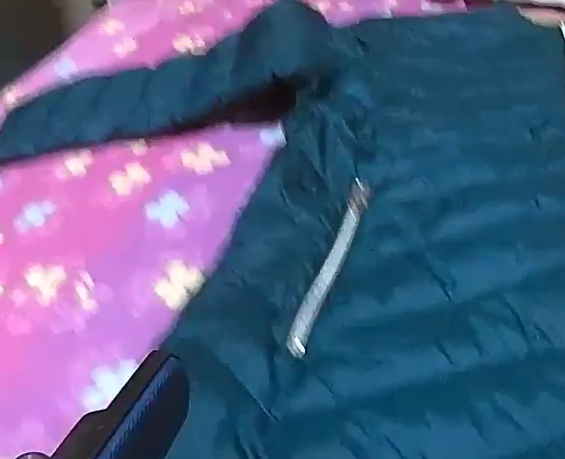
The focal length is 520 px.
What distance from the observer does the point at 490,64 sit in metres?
0.504

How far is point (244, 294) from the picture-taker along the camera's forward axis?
0.302m

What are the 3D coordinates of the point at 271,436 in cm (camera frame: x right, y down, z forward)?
(-0.8, 9.6, 23.3)

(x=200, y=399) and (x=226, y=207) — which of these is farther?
(x=226, y=207)

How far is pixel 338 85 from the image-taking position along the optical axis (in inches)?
18.71

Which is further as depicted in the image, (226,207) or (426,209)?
(226,207)

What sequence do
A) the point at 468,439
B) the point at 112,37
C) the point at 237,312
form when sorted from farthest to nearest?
1. the point at 112,37
2. the point at 237,312
3. the point at 468,439

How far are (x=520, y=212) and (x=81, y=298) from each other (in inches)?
12.36

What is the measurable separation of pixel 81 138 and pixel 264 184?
264 mm

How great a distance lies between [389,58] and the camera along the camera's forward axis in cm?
52.4

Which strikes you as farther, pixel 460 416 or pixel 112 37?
pixel 112 37

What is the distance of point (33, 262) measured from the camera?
0.405m

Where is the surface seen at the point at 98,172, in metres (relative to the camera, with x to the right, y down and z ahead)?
(-0.181, -0.054, 0.490)

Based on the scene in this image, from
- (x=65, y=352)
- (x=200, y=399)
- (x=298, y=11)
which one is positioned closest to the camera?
(x=200, y=399)

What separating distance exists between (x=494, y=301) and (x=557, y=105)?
268 millimetres

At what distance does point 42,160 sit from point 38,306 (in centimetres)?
22.3

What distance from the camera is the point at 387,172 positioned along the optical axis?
0.376 m

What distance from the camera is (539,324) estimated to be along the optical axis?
249mm

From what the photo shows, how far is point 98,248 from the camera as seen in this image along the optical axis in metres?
0.406

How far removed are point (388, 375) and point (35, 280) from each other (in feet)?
0.958

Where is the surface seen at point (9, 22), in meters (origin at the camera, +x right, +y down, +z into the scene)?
(-0.802, -0.561, 1.261)

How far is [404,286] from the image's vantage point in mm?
292

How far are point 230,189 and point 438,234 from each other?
0.187 meters
